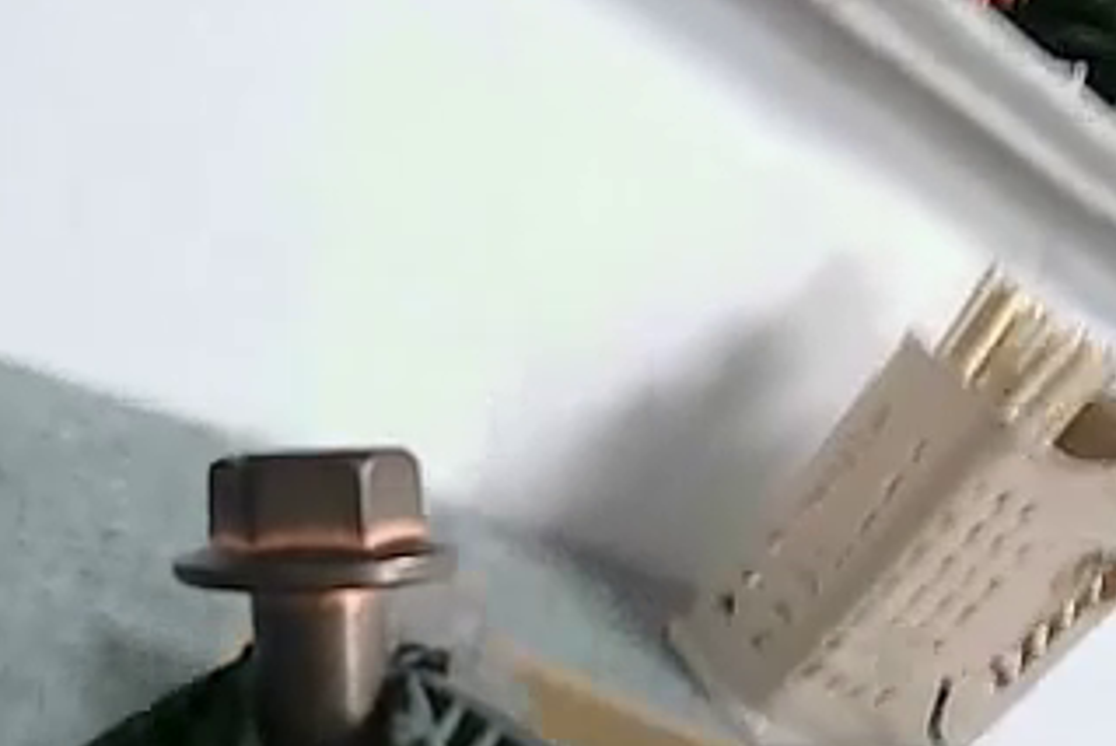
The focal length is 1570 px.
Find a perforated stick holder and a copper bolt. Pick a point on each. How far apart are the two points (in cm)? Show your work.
Perforated stick holder: pixel (991, 495), depth ≈ 59.1 cm
Copper bolt: pixel (316, 530), depth ≈ 13.0 cm
Gap in the image plane ≈ 23.6 cm
Depth gap = 59.1 - 13.0 = 46.1 cm
Straight-line distance = √(gap in the image plane² + depth gap²) = √(23.6² + 46.1²) = 51.8 cm
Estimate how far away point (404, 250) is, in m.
0.555
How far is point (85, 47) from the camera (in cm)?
46.4
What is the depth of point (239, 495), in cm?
13.3
